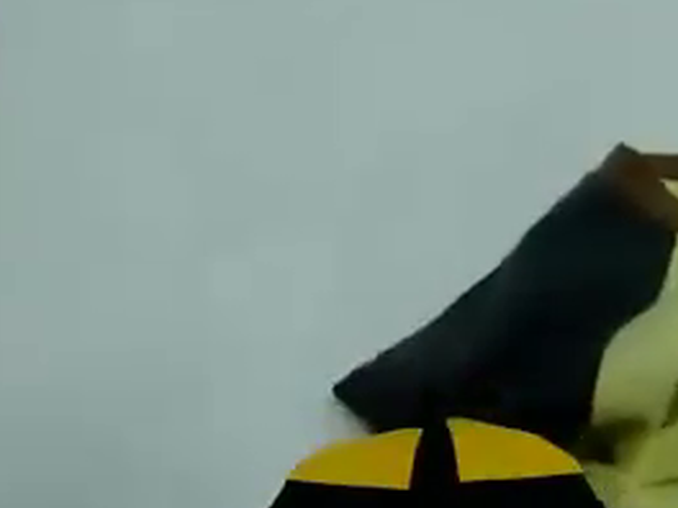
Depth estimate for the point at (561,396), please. Close to 12.5 centimeters.
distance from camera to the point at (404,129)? Maybe 21.9 centimeters.
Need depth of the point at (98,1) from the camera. It's 32.4 centimeters away.
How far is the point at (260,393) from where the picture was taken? Looks like 16.6 centimeters.
